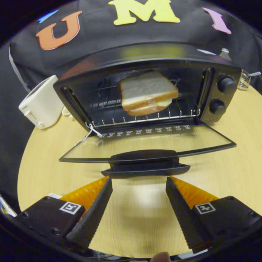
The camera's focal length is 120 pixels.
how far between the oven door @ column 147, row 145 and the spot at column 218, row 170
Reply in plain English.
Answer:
The spot at column 218, row 170 lies at a distance from the oven door @ column 147, row 145 of about 16.4 cm.
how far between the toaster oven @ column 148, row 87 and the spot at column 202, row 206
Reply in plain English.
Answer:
The spot at column 202, row 206 lies at a distance from the toaster oven @ column 148, row 87 of about 22.8 cm.
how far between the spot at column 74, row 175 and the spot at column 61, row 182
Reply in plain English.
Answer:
The spot at column 61, row 182 lies at a distance from the spot at column 74, row 175 of about 4.8 cm.
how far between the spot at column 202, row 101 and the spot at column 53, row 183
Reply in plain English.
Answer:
The spot at column 53, row 183 lies at a distance from the spot at column 202, row 101 of about 40.1 cm.
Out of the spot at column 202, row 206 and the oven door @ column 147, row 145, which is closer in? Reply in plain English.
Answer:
Measured from the camera, the closer of the spot at column 202, row 206 and the oven door @ column 147, row 145 is the spot at column 202, row 206.
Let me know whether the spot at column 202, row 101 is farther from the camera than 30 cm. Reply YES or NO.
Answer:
NO
